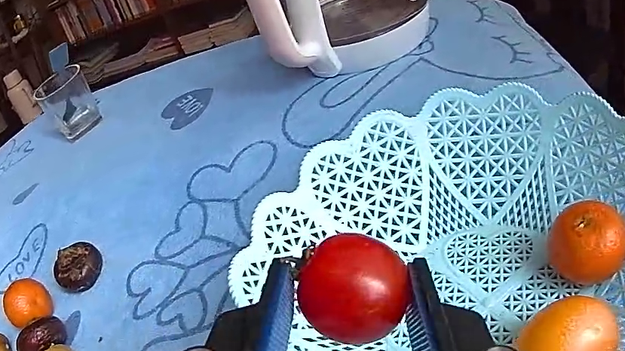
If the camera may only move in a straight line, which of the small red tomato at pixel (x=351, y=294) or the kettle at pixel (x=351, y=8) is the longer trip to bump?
The kettle
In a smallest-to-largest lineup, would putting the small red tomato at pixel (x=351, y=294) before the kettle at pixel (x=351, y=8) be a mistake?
No
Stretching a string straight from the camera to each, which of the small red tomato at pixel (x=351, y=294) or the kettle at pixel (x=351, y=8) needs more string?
The kettle
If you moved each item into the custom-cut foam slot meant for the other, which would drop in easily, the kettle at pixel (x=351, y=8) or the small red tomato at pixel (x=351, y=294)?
The small red tomato
